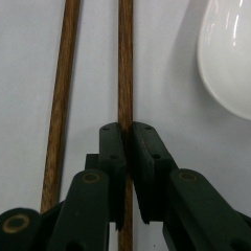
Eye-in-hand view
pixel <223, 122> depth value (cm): 11.0
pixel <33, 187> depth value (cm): 11.4
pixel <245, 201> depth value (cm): 11.4
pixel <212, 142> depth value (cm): 11.1
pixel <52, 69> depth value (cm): 10.7
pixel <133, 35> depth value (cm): 10.5
